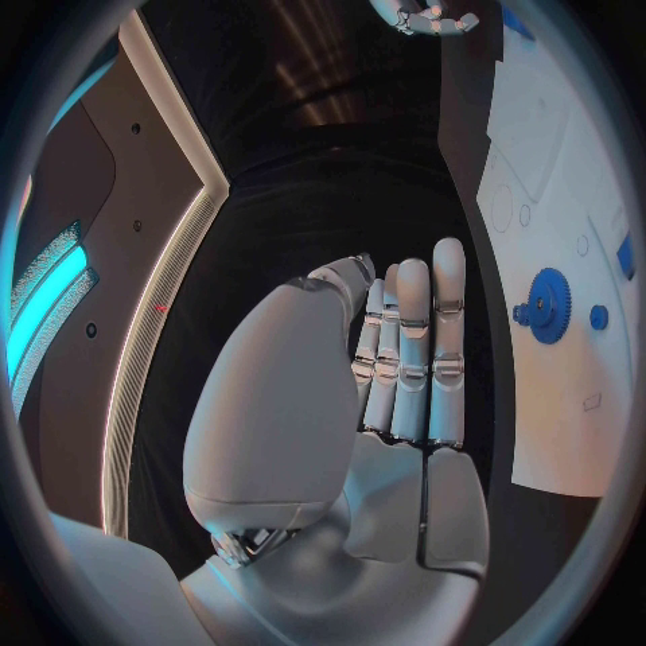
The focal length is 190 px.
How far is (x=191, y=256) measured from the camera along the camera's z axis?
1.162m

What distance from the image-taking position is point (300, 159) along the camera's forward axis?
44.98 inches

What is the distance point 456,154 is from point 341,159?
0.869m

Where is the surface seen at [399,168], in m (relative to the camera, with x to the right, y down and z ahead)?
(0.408, -0.688, 0.829)

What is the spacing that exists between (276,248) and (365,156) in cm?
71.8

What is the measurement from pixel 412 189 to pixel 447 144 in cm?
41.9

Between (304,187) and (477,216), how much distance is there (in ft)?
3.230

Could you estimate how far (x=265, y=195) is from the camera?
3.671 ft

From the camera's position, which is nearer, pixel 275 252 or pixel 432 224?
pixel 432 224

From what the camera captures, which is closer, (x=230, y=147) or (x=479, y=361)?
(x=479, y=361)

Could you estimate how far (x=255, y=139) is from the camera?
104.6cm

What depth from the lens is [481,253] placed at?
0.881 feet

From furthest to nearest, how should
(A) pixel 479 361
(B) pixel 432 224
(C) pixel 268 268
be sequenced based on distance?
(C) pixel 268 268, (B) pixel 432 224, (A) pixel 479 361

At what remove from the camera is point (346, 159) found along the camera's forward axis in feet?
3.212

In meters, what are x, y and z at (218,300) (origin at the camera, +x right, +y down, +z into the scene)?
(-0.603, -0.104, 0.930)

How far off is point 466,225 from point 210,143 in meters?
1.759

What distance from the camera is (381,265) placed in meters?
0.694

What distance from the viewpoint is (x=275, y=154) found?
1.158m

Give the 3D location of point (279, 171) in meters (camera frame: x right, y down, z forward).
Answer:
(-0.348, -0.921, 1.177)

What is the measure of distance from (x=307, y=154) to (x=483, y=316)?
1338 mm

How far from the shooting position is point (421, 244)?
666mm

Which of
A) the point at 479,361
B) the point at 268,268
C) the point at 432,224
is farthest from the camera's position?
the point at 268,268
